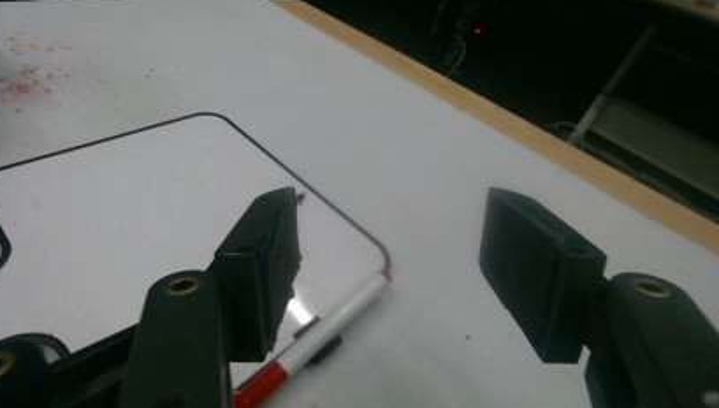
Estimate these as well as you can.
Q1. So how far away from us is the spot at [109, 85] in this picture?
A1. 12.7in.

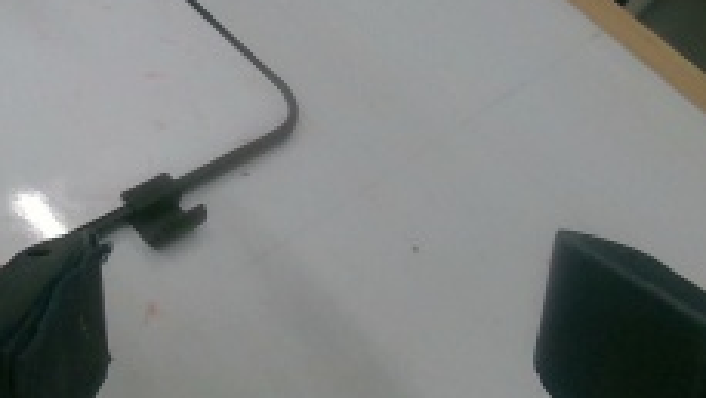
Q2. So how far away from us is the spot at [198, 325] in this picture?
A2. 6.7in.

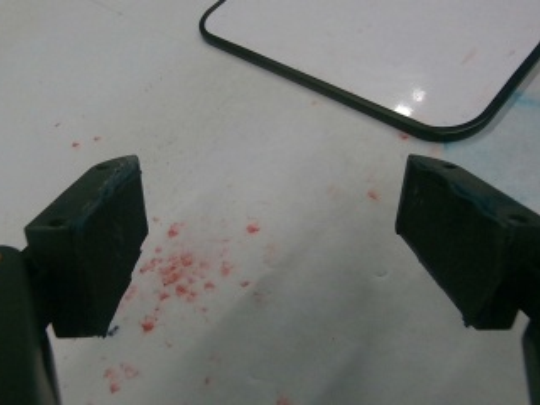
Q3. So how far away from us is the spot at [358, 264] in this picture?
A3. 4.9in.

